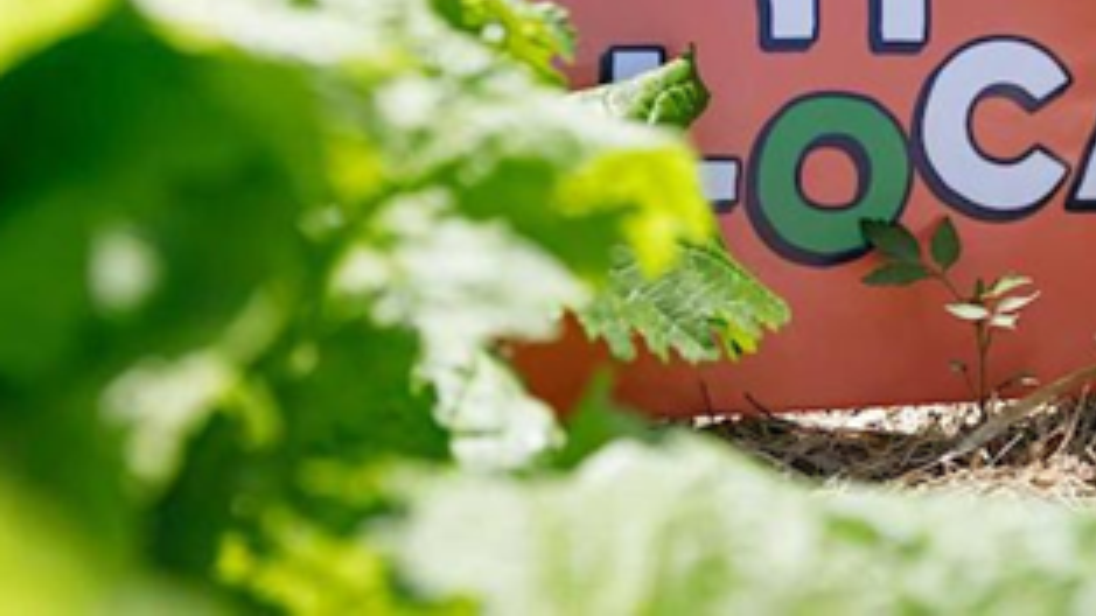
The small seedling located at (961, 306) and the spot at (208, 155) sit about sixty-seven centimetres from each other.
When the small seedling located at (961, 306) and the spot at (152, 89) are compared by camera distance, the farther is the small seedling located at (961, 306).
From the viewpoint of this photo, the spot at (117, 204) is seventy-nine centimetres away.
